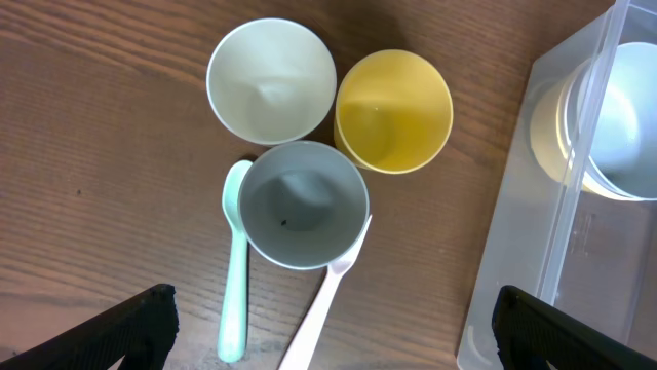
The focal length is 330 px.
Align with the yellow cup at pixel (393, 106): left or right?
Right.
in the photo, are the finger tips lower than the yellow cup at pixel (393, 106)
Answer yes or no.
Yes.
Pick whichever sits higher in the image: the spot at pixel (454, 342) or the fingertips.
The fingertips.
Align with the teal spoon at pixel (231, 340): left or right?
Left.
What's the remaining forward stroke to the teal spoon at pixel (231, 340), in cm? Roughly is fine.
~11 centimetres.
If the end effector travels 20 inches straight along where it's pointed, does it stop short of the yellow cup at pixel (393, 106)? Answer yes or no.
No.
